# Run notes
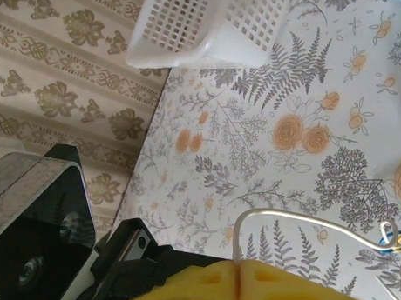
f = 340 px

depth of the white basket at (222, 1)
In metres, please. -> about 0.327 m
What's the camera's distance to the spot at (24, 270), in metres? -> about 0.105 m
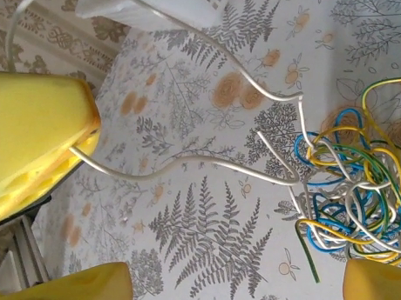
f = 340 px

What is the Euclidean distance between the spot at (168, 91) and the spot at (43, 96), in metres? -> about 0.346 m
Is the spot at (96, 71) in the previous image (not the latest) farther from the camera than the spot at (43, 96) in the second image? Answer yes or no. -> yes
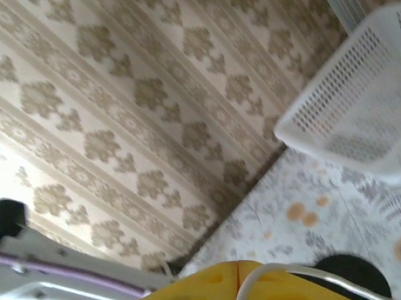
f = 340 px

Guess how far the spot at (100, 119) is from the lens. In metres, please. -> about 0.675 m
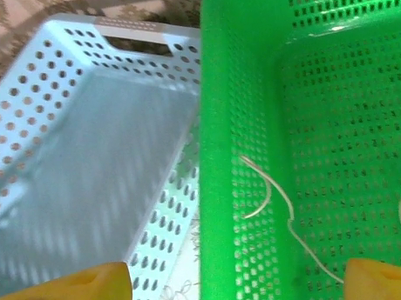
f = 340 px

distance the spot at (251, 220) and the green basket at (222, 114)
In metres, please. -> about 0.071 m
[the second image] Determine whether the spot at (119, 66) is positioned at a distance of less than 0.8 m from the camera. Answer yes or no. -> yes
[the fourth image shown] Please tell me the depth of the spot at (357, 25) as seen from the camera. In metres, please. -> about 0.311 m
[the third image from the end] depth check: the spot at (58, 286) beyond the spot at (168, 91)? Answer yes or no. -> no
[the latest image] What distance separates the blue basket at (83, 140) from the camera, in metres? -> about 0.378 m
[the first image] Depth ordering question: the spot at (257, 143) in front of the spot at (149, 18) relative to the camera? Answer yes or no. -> yes
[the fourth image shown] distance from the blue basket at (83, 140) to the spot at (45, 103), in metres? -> about 0.053 m
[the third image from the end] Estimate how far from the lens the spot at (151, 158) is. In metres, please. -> about 0.407 m
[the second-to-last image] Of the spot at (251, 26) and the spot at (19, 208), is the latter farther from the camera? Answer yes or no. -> no
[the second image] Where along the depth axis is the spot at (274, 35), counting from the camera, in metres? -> about 0.322 m
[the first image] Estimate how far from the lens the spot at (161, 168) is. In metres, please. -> about 0.566 m
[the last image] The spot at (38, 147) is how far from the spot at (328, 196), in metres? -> about 0.298 m
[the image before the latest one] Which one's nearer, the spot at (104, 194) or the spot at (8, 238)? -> the spot at (8, 238)
